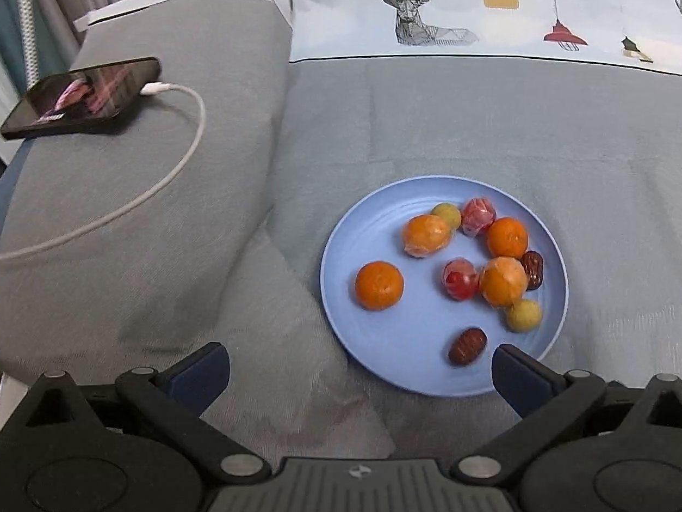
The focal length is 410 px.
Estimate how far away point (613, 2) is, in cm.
50.7
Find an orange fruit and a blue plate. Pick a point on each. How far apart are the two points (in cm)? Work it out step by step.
Orange fruit: pixel (379, 284), depth ≈ 30.1 cm
Blue plate: pixel (403, 343), depth ≈ 30.0 cm
Gap across the image ≈ 4.9 cm
Depth gap = 30.1 − 30.0 = 0.1 cm
Total distance = √(gap across the image² + depth gap²) = √(4.9² + 0.1²) = 4.9 cm
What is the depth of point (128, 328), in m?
0.18
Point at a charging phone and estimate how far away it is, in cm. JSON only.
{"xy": [90, 99], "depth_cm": 23.9}
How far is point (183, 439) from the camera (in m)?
0.07
